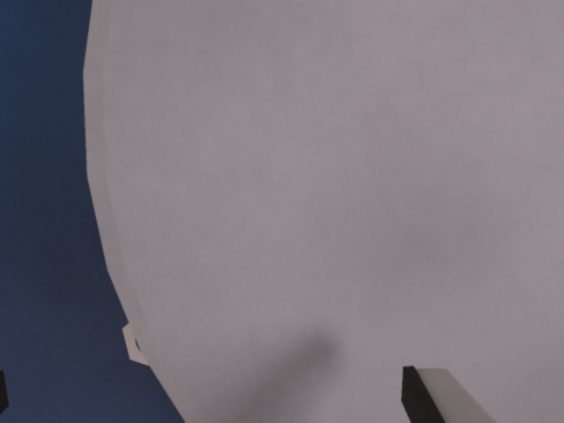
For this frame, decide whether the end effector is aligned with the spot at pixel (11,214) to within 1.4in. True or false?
False
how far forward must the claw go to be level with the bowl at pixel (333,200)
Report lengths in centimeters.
3.2cm
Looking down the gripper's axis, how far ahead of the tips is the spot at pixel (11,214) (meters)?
0.036m
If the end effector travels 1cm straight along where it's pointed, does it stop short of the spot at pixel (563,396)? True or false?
True
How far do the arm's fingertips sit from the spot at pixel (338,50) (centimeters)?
8.3cm
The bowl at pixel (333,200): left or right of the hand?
Right
